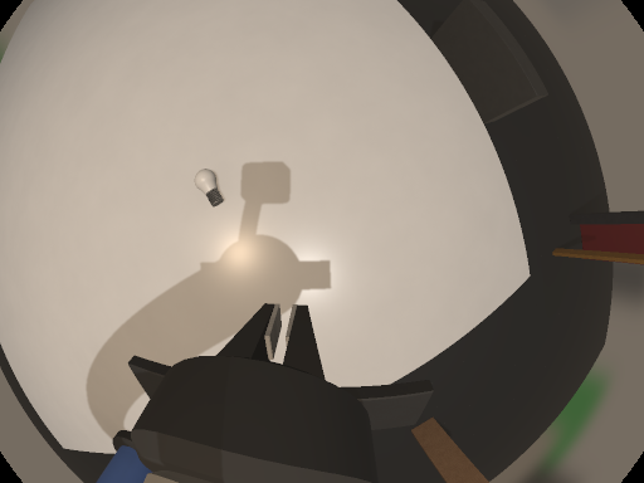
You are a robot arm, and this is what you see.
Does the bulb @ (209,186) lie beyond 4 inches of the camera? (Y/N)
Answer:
Y.
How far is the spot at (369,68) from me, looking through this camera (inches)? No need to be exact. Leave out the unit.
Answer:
8
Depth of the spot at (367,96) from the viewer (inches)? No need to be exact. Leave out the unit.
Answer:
8
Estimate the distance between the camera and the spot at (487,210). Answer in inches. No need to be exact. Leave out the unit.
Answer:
9
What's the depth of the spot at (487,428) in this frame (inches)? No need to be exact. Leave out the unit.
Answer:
55
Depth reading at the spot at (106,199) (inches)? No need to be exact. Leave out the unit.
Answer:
7
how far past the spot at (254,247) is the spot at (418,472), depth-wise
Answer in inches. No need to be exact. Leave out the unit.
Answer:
44
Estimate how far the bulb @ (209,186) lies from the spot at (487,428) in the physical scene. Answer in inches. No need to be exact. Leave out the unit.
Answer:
109
